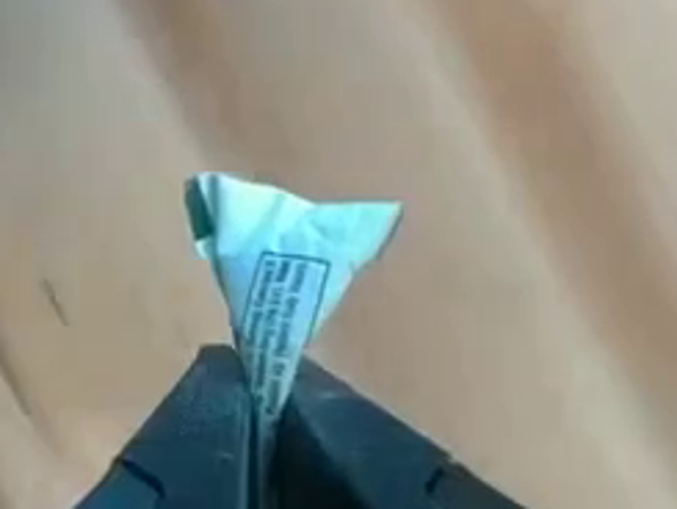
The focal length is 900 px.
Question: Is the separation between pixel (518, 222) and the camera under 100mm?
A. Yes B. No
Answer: B

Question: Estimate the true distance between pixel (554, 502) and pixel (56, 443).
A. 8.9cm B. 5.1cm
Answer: A

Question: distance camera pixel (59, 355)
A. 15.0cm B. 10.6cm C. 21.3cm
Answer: A

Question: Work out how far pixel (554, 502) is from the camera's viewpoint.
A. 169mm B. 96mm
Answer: A

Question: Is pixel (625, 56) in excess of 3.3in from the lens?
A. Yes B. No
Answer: A

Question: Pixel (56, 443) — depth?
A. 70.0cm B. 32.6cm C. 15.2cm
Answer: C

